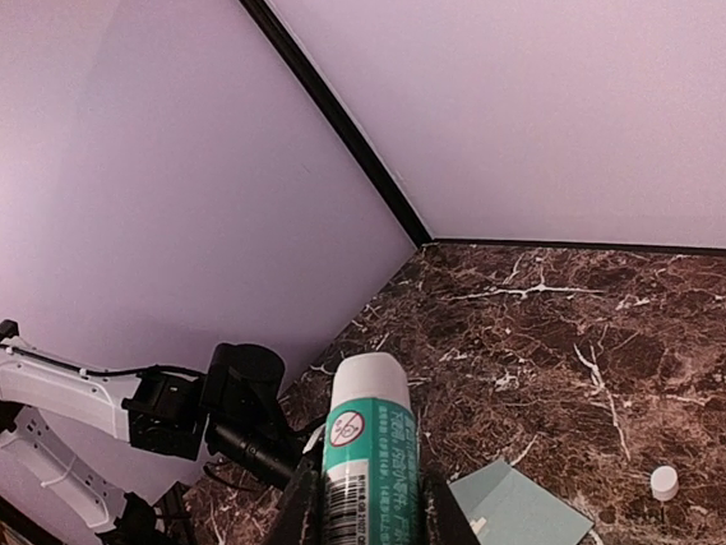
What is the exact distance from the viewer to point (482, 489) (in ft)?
1.298

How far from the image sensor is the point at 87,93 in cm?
60.4

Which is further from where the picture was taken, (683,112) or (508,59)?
(508,59)

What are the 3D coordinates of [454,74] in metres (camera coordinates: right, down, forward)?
(0.131, -0.283, 0.574)

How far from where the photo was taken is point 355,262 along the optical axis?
0.897 m

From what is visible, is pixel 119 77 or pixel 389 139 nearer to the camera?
pixel 119 77

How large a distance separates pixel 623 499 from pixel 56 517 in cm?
91.0

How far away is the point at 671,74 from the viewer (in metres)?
0.346

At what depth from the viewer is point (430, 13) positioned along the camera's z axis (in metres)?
0.517

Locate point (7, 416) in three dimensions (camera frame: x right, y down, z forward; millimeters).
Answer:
(-408, 166, 368)

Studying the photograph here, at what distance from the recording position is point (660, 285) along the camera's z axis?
0.444 metres

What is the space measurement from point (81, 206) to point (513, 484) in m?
0.735

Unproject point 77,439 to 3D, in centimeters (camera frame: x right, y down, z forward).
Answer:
(-51.8, 30.4, 63.8)

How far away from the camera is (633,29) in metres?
0.344

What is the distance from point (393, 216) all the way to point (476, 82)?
1.375ft

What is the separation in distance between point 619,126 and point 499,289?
29.9 cm

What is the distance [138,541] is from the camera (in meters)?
0.466

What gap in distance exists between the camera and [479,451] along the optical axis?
0.439 m

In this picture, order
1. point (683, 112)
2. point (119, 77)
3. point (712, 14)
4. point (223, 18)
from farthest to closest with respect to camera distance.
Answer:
point (223, 18) > point (119, 77) > point (683, 112) > point (712, 14)

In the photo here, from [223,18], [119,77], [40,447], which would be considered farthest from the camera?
[223,18]

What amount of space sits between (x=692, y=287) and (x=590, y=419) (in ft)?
0.658

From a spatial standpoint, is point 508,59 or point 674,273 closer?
point 674,273

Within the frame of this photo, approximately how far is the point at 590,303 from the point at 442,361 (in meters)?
0.217
